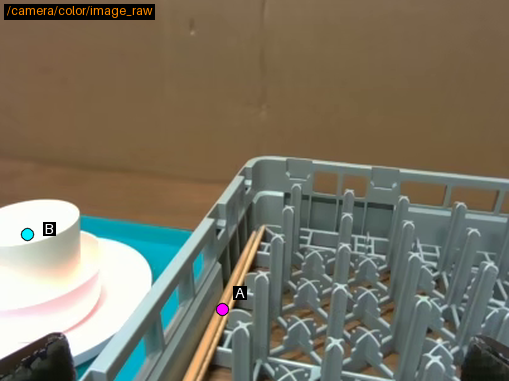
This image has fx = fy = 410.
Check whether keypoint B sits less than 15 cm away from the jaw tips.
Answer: No.
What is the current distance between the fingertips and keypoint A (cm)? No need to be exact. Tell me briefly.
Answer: Distance from the fingertips to keypoint A: 24 cm.
